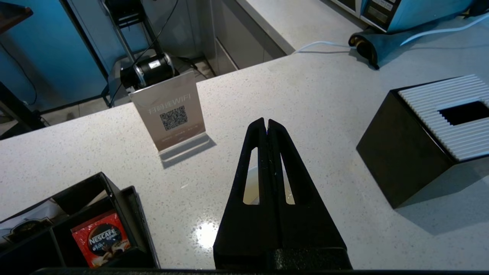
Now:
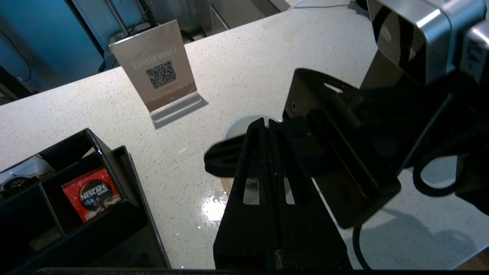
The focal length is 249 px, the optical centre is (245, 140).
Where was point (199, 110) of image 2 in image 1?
[207, 150]
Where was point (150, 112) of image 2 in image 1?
[159, 151]
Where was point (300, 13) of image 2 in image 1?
[304, 57]
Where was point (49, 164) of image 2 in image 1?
[61, 207]
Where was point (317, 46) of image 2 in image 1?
[321, 91]
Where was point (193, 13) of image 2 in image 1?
[196, 42]
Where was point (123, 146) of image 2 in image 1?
[132, 187]
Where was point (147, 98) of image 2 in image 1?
[157, 138]
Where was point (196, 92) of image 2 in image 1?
[205, 133]
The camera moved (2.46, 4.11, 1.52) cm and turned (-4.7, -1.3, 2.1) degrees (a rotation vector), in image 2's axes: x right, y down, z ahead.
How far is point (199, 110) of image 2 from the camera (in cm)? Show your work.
In image 1: (207, 150)
Lens distortion: small
Without the rotation = (207, 150) rotated by (4.7, 1.3, -2.1) degrees = (213, 131)
Shift in y = 131 - 110 = 21 px
Pixels from centre = 131 - 140 = -9 px
Depth = (focal length · move down - pixels from centre · move ahead) / shift = (249 · 4.11 - (-9) · 1.52) / 21 = (1023.39 - (-13.68)) / 21 = 1037.07 / 21 = 49.4 cm
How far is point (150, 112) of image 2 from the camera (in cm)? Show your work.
In image 1: (159, 151)
Lens distortion: small
Without the rotation = (159, 151) rotated by (4.7, 1.3, -2.1) degrees = (165, 134)
Shift in y = 134 - 112 = 22 px
Pixels from centre = 134 - 140 = -6 px
Depth = (focal length · move down - pixels from centre · move ahead) / shift = (249 · 4.11 - (-6) · 1.52) / 22 = (1023.39 - (-9.12)) / 22 = 1032.51 / 22 = 46.9 cm
